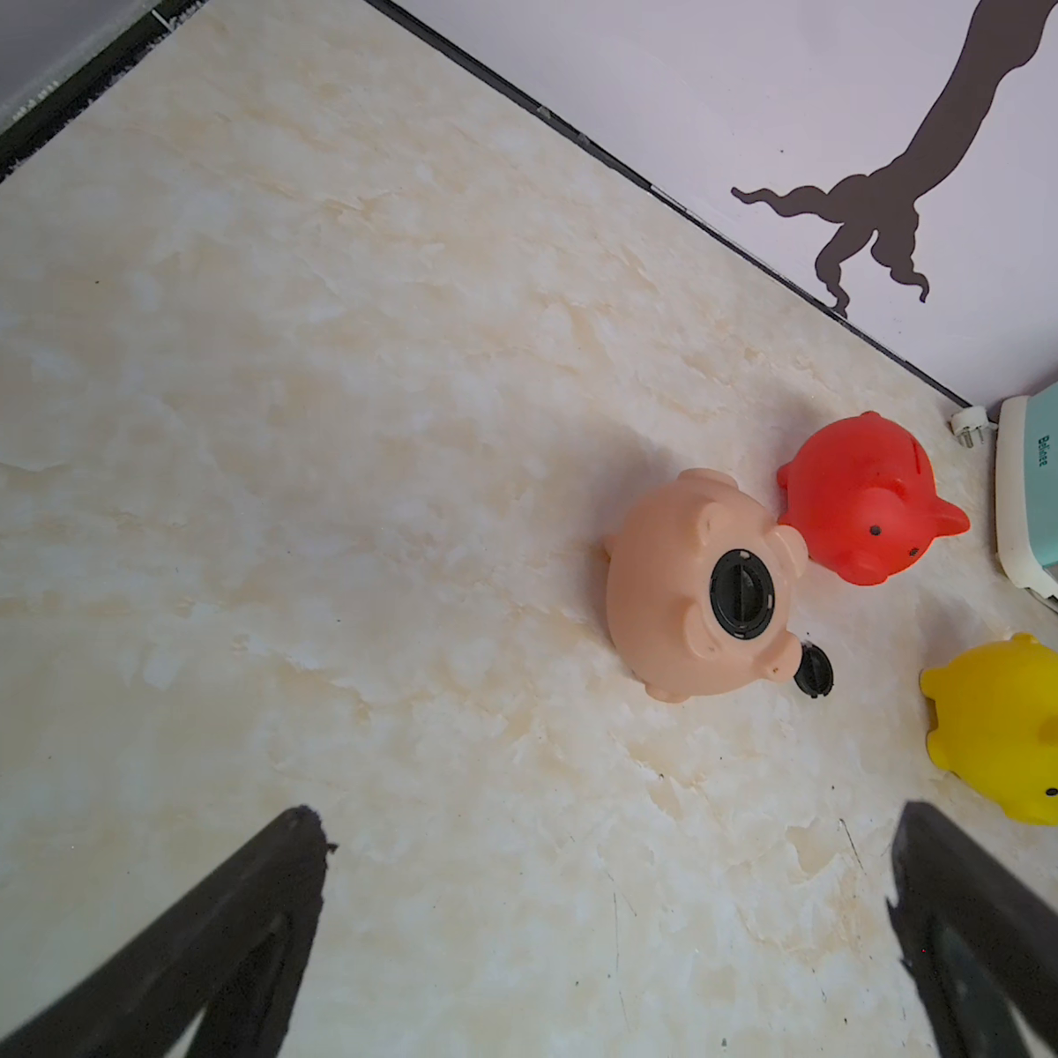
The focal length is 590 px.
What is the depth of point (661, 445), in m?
0.448
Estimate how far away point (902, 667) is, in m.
0.486
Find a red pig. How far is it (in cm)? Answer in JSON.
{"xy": [868, 498], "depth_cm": 40.1}
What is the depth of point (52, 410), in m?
0.274
